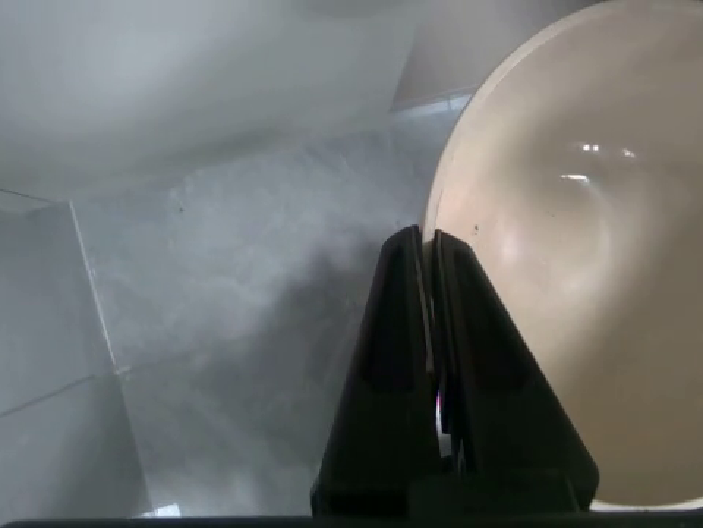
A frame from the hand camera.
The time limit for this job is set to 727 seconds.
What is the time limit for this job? 727 seconds
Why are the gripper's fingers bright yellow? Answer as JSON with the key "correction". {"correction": "The gripper's fingers are black, not bright yellow."}
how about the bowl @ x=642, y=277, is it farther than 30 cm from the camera No.
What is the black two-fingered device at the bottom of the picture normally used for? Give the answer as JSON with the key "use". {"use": "gripping and holding objects"}
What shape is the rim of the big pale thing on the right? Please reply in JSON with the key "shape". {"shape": "round"}
